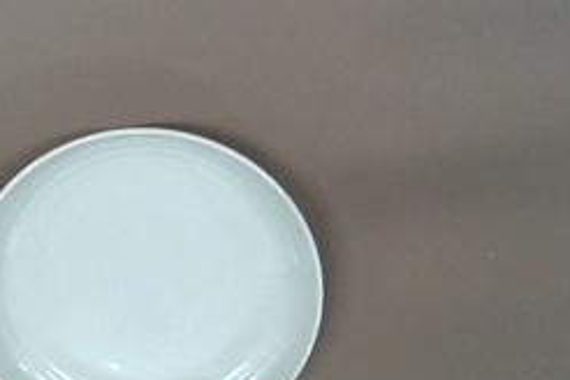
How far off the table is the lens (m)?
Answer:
0.475
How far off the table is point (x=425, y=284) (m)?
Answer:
0.000
